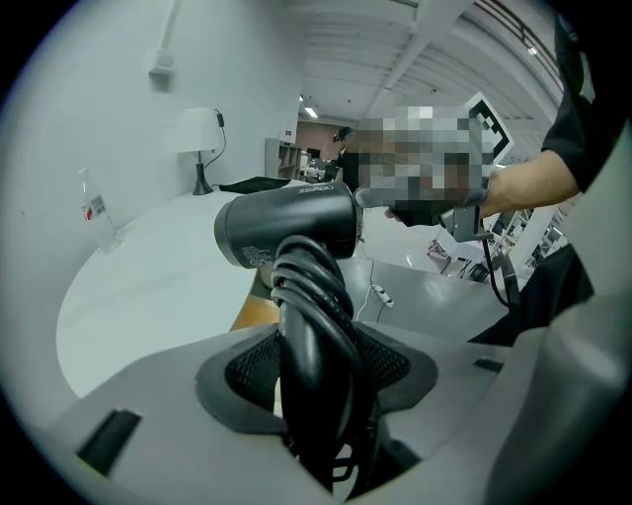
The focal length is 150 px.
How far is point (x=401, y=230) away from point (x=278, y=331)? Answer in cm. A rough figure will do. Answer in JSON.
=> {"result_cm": 342}
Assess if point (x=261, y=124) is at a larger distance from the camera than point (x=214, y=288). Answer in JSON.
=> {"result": true}
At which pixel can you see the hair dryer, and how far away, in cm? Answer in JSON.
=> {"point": [285, 224], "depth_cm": 12}
